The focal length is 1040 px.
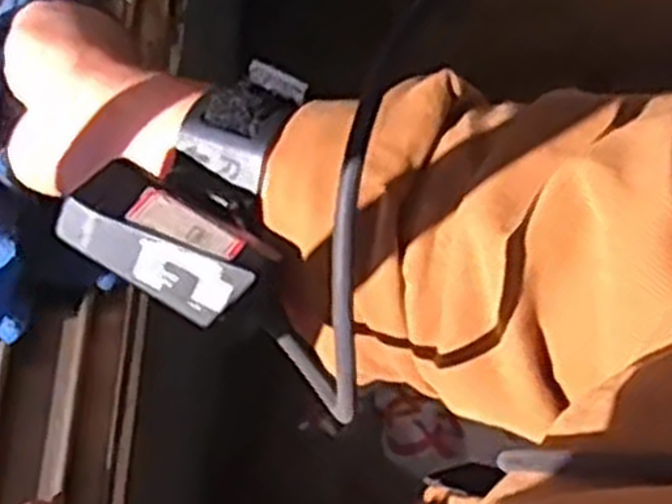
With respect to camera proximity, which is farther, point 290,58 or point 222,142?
point 290,58

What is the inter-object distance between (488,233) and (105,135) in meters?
0.154

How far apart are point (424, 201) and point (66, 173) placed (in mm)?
154

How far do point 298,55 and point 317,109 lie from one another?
1.238 m

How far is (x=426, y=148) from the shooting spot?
0.326 m

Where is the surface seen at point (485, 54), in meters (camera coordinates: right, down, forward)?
(0.209, -0.278, 1.470)

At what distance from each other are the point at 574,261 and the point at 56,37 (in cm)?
21.8

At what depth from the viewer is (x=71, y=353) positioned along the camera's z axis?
1.486 feet

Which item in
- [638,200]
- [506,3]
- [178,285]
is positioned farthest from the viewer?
[506,3]

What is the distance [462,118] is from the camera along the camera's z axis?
1.103 ft

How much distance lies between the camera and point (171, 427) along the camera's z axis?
1.139 m

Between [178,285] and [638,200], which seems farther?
[178,285]

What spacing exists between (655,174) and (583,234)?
0.028 meters

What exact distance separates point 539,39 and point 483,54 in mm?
79

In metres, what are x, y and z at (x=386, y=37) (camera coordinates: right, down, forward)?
(0.075, -0.322, 1.563)

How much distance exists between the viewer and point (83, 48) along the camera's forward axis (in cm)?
39.0

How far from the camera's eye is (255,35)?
1526mm

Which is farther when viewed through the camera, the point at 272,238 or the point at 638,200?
the point at 272,238

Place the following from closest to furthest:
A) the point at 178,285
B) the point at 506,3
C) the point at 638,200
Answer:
the point at 638,200, the point at 178,285, the point at 506,3

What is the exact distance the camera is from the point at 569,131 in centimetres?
32.2

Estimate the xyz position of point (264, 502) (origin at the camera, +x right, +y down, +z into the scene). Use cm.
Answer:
(-8.0, 28.1, 115.8)

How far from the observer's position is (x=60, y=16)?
40.5cm

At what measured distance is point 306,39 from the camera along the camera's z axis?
155.5cm
